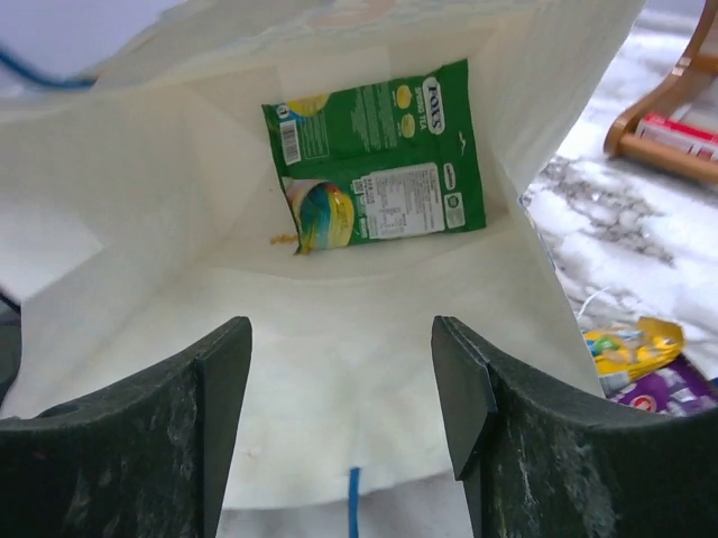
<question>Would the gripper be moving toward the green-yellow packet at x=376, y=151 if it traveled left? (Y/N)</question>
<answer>N</answer>
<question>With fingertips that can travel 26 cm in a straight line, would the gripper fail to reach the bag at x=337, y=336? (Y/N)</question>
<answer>N</answer>
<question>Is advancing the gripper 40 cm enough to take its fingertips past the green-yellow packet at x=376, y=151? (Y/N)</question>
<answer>Y</answer>
